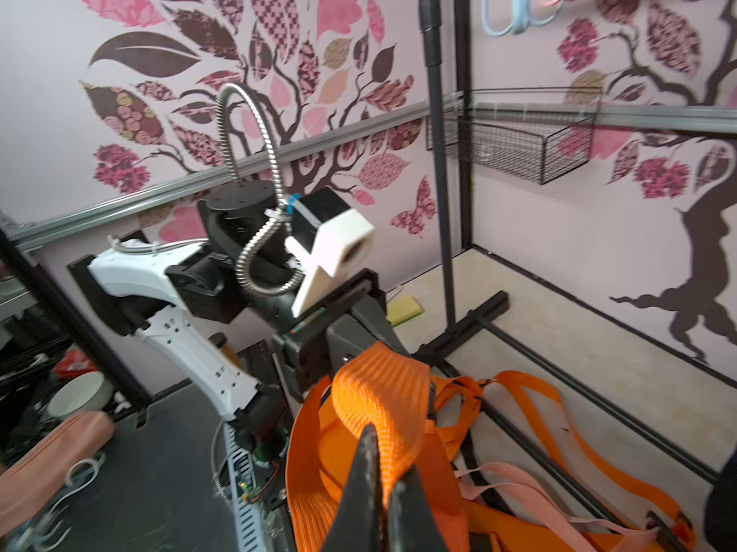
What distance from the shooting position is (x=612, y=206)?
2.107 ft

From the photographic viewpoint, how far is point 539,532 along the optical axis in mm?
427

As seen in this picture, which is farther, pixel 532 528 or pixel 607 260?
pixel 607 260

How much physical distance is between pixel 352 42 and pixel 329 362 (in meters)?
0.70

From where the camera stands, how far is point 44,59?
0.50 m

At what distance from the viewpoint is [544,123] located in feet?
2.25

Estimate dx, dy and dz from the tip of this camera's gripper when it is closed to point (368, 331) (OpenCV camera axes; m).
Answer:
(-0.005, -0.009, 0.140)

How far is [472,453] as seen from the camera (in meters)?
0.54

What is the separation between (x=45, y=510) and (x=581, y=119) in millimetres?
1220

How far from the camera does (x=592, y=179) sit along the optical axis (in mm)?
657

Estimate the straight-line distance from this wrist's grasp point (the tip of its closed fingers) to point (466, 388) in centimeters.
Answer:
54.3

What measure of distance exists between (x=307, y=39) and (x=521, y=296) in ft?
2.51

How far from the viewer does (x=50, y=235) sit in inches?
22.63

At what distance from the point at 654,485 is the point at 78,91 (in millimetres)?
1090

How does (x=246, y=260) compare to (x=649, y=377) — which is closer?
(x=246, y=260)

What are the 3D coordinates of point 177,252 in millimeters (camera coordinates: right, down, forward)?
(-213, -25, 358)

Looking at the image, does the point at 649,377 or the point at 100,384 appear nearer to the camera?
the point at 649,377

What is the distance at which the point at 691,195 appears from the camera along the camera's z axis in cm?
52.3

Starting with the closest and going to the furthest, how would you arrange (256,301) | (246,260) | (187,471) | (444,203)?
(246,260) < (256,301) < (444,203) < (187,471)

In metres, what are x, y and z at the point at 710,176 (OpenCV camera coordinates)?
(0.585, -0.158, 0.493)

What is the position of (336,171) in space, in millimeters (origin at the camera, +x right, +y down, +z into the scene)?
(-80, -250, 789)

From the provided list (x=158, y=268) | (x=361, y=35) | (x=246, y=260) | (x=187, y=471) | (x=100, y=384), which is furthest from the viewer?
(x=100, y=384)

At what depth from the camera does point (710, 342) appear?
57.6 cm

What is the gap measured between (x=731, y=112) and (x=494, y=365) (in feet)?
1.80

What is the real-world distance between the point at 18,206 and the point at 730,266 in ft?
4.09

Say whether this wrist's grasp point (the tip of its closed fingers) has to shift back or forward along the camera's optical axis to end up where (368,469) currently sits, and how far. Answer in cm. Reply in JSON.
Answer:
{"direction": "back", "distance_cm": 2.0}

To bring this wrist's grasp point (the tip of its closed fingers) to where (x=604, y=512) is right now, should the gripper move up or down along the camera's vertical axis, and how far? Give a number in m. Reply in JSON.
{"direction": "down", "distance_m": 0.263}
